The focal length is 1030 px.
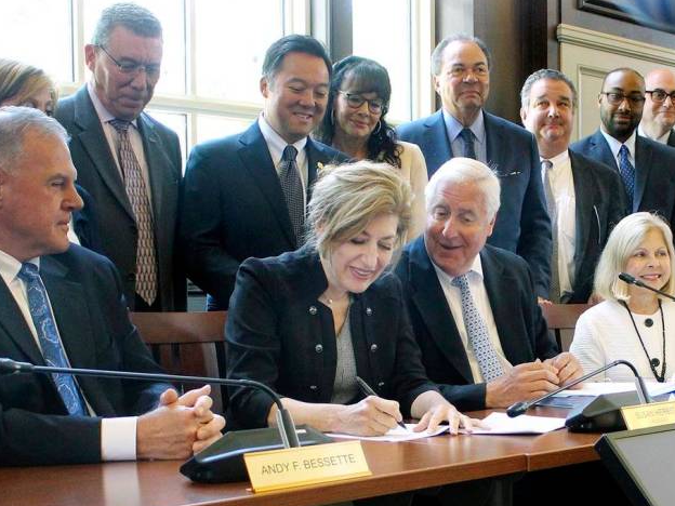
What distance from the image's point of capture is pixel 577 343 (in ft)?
10.4

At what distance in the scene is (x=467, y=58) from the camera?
3740 mm

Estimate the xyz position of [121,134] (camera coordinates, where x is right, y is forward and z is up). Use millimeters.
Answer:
(-620, 2970, 340)

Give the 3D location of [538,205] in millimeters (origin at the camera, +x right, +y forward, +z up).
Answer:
(721, 3721, 169)

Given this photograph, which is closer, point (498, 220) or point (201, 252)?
point (201, 252)

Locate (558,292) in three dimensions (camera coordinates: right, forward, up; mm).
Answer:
(836, 3912, -149)

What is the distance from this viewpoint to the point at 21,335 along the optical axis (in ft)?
6.28

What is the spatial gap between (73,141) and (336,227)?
0.94 meters

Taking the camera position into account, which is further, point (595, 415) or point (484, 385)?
point (484, 385)

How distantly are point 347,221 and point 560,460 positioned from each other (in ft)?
2.61

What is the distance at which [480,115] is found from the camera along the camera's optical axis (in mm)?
3824

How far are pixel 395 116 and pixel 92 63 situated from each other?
2266 mm

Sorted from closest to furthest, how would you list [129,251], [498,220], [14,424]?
[14,424]
[129,251]
[498,220]

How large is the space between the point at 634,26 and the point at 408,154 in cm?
289

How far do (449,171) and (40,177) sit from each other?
124 centimetres

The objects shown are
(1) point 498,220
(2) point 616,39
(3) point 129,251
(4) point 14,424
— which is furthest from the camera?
(2) point 616,39

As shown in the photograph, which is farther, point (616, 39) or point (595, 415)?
point (616, 39)

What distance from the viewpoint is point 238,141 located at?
3.09 m

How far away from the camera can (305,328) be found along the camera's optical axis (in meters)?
2.36

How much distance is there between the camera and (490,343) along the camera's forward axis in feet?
9.28

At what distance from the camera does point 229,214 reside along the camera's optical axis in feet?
9.88

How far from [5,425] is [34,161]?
1.79 ft

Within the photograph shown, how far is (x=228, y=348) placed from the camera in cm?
231
